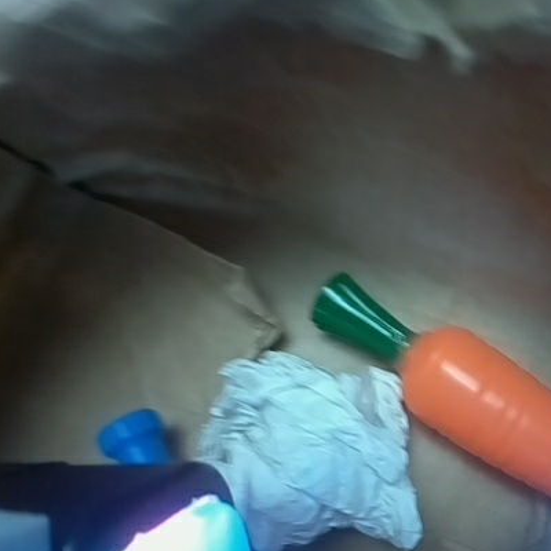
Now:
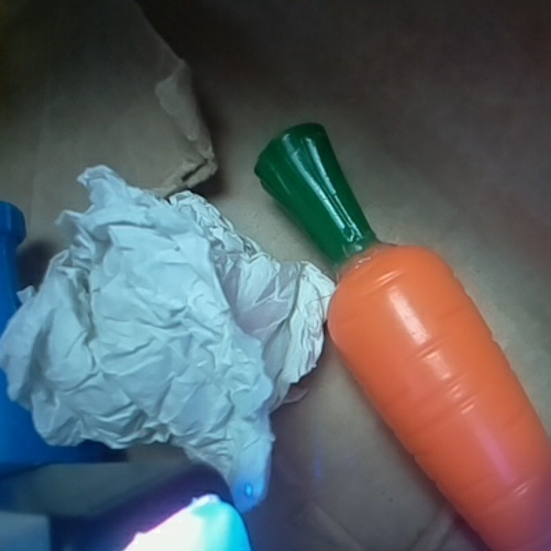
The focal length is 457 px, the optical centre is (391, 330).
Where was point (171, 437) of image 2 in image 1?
[344, 519]
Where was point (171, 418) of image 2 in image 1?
[346, 503]
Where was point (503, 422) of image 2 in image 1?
out of view
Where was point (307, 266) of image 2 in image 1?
[370, 369]
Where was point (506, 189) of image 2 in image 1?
[482, 262]
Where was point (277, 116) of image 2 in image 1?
[301, 273]
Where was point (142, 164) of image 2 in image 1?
[221, 344]
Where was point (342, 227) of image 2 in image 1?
[389, 335]
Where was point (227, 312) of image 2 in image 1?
[361, 418]
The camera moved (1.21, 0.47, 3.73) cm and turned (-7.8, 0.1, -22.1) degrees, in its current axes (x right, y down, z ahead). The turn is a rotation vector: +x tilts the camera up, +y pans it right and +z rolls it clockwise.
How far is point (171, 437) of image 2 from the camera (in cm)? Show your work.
In image 1: (344, 519)
Lens distortion: small
Corrected for the turn = (344, 519) rotated by (7.8, -0.1, 22.1) degrees = (292, 421)
Shift in x = 292 - 171 = 121 px
Pixels from centre = 292 - 391 = -99 px
Depth = (focal length × move right - pixels from centre × move ahead) / shift = (457 × 1.21 - (-99) × 3.73) / 121 = (552.97 - (-369.27)) / 121 = 922.24 / 121 = 7.6 cm
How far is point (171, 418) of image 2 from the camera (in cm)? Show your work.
In image 1: (346, 503)
Lens distortion: small
Corrected for the turn = (346, 503) rotated by (7.8, -0.1, 22.1) degrees = (299, 408)
Shift in x = 299 - 171 = 128 px
Pixels from centre = 299 - 391 = -92 px
Depth = (focal length × move right - pixels from centre × move ahead) / shift = (457 × 1.21 - (-92) × 3.73) / 128 = (552.97 - (-343.16)) / 128 = 896.13 / 128 = 7.0 cm
